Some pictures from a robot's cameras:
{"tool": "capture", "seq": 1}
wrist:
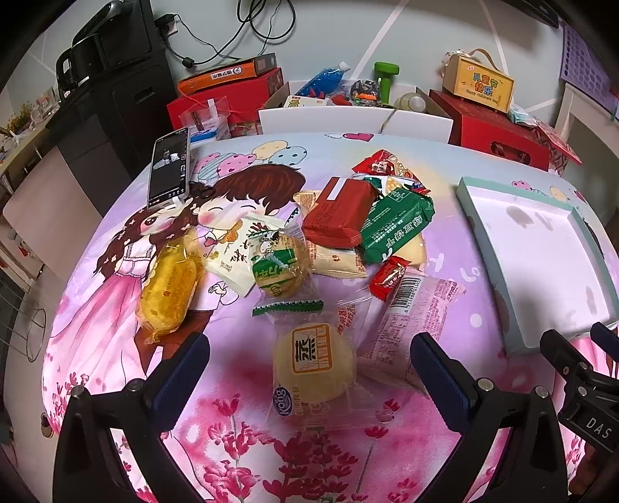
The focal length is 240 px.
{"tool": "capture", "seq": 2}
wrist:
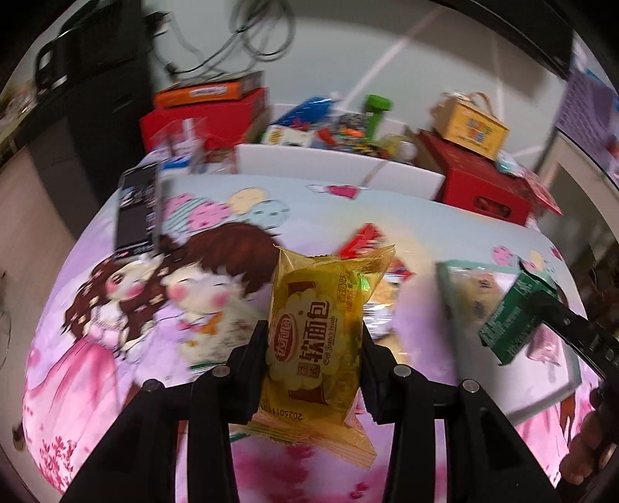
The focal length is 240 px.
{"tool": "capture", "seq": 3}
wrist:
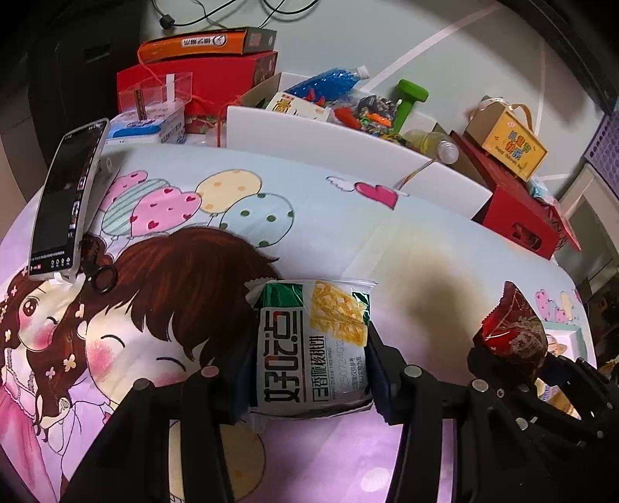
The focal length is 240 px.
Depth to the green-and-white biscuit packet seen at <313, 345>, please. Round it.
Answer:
10 cm
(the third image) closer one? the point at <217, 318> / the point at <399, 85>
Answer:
the point at <217, 318>
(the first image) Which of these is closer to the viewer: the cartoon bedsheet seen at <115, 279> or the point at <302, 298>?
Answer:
the point at <302, 298>
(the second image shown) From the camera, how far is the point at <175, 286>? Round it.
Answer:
24 cm
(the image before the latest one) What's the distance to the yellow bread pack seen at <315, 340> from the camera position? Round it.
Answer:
9 cm
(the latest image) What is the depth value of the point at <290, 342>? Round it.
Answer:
10 cm
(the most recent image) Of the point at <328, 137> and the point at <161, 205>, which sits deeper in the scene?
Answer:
the point at <328, 137>
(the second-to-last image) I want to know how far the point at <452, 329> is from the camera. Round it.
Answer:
24 cm
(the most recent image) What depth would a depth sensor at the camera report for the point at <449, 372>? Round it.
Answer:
15 cm
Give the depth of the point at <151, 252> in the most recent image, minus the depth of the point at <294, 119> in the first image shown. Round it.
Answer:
-26 cm
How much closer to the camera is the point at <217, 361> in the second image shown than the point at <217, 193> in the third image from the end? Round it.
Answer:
11 cm
